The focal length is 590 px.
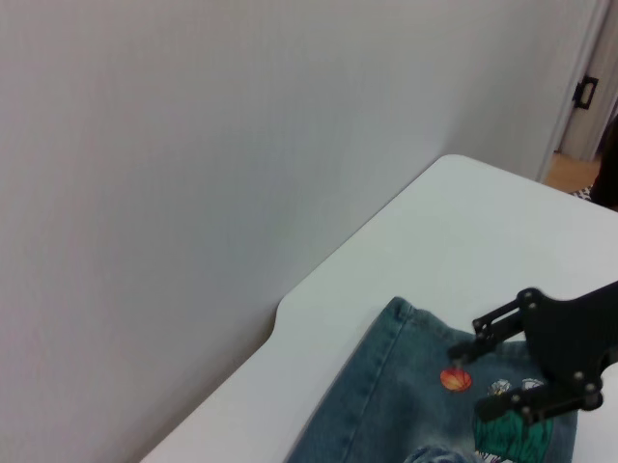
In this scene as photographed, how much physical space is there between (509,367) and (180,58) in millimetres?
387

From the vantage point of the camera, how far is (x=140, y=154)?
1.189 ft

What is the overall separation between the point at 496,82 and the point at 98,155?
2.248 ft

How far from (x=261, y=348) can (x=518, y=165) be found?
32.58 inches

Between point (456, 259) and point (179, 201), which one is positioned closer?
point (179, 201)

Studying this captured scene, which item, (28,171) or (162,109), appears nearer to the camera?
(28,171)

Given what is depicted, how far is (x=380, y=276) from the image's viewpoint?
0.628 meters

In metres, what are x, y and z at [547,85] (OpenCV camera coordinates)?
(0.454, -0.277, 1.103)

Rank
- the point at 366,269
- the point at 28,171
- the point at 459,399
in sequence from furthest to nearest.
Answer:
the point at 366,269
the point at 459,399
the point at 28,171

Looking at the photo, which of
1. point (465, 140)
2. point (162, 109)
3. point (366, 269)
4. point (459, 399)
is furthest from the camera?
point (465, 140)

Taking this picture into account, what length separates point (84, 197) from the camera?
341 mm

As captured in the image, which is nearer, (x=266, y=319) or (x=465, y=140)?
(x=266, y=319)

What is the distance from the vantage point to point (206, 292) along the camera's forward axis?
0.481 metres

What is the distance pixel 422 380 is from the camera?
52.0 centimetres

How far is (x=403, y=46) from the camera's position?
1.915 ft

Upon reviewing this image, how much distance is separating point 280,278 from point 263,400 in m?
0.121

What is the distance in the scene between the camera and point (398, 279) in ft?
2.052

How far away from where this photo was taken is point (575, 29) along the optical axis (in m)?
1.098

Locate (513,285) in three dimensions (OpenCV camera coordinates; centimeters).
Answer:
(22.1, 5.4, 62.2)

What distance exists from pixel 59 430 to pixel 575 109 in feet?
6.786

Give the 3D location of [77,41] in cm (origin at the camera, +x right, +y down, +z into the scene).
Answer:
(-11.3, -9.7, 29.9)

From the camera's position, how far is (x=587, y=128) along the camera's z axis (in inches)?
81.27

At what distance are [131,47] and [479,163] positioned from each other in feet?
1.907
